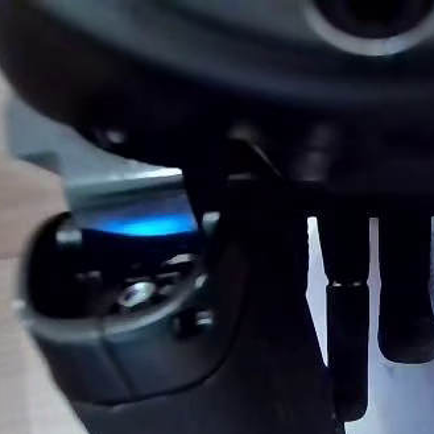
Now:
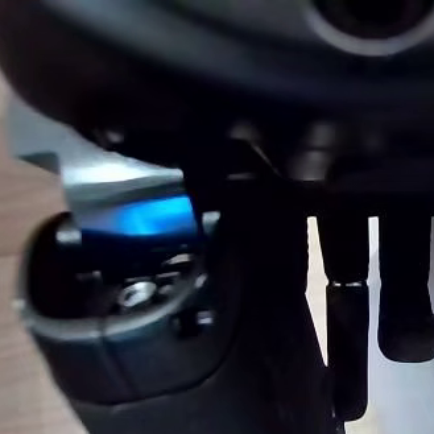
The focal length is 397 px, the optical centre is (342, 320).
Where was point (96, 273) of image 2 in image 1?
on the gripper
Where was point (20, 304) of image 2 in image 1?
on the gripper
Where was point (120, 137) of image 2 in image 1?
on the gripper
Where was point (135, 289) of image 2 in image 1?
on the gripper
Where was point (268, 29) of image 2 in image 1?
on the gripper
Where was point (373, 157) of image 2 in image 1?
on the gripper
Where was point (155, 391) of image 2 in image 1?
on the gripper
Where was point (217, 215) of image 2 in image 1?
on the gripper
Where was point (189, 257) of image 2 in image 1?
on the gripper
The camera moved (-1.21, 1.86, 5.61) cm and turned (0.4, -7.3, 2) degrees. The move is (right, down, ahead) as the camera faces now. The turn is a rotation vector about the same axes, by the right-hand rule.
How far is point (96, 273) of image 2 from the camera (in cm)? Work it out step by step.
Match in image 1: it moves with the camera, so can't triangulate
Depth by eye ≈ 5.0 cm
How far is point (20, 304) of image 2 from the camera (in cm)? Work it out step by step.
Match in image 1: it moves with the camera, so can't triangulate
Depth by eye ≈ 4.4 cm
